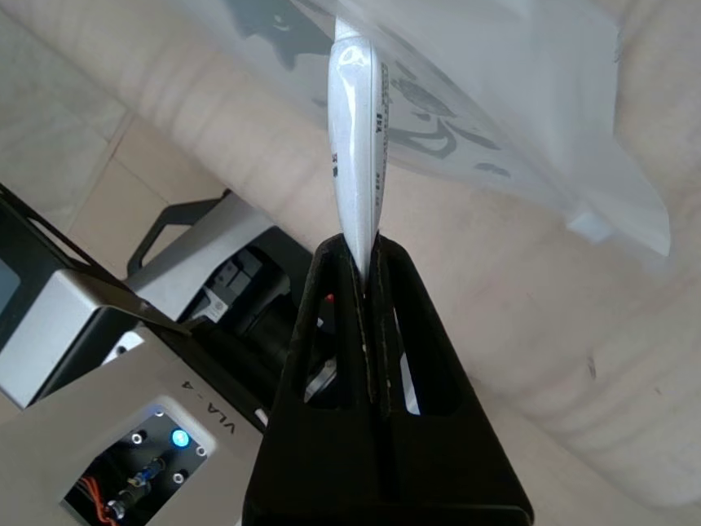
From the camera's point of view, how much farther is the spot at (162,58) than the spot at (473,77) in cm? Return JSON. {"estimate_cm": 4.5}
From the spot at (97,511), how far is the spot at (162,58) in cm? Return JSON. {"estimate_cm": 39.4}
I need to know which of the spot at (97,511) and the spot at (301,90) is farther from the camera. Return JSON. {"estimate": "spot at (97,511)"}
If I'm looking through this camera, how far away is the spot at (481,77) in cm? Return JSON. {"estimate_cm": 20.2}
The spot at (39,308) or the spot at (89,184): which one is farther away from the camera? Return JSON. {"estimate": "spot at (89,184)"}
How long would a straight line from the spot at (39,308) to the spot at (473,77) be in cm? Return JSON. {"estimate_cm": 44.0}
